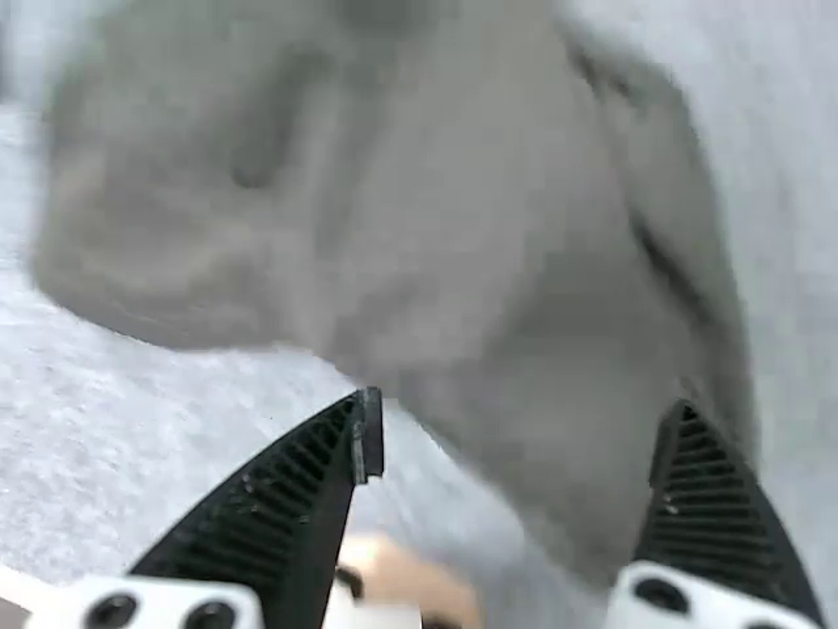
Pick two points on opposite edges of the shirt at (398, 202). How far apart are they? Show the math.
Actual size ≈ 29.7 cm
Edge pixels: (89, 37), (749, 389)
Size in the image = √((749 - 89)² + (389 - 37)²) = 748 px
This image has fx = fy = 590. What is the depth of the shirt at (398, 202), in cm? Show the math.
Depth = focal length · actual size / size in the image = 590 · 29.7 / 748 = 23.4 cm
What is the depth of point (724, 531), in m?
0.084
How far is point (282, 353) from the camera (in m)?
0.249
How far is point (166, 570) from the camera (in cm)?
8.1
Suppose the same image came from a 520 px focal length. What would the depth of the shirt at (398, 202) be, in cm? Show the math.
Depth = focal length · actual size / size in the image = 520 · 29.7 / 748 = 20.6 cm
